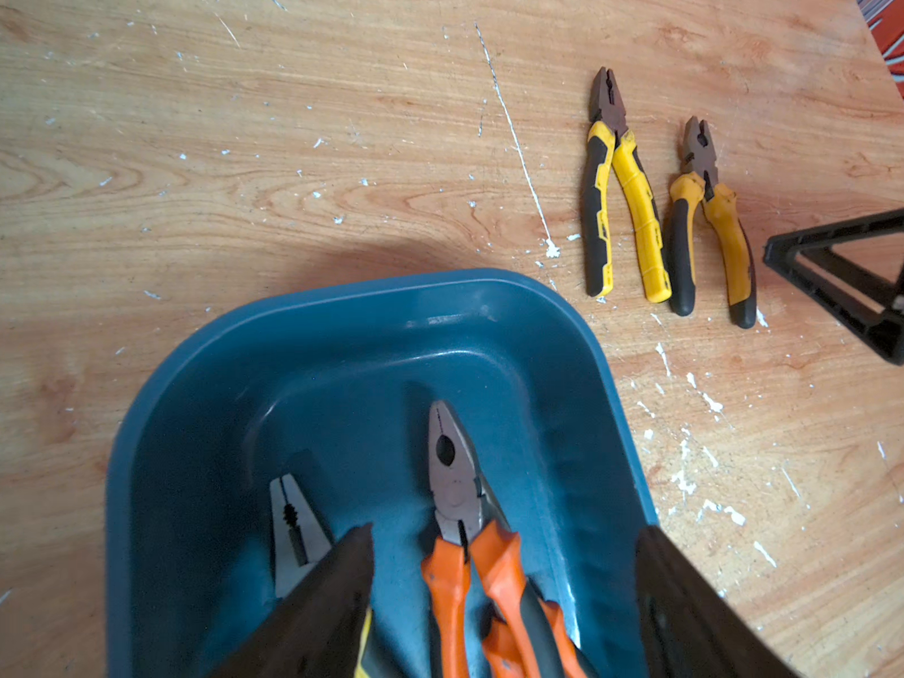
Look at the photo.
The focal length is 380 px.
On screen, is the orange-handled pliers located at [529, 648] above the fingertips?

no

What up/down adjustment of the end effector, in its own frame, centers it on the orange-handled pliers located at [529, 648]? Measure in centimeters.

8.5 centimeters down

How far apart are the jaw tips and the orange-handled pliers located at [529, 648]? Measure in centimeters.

approx 8.8 centimeters

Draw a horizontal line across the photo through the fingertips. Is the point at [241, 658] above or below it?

below

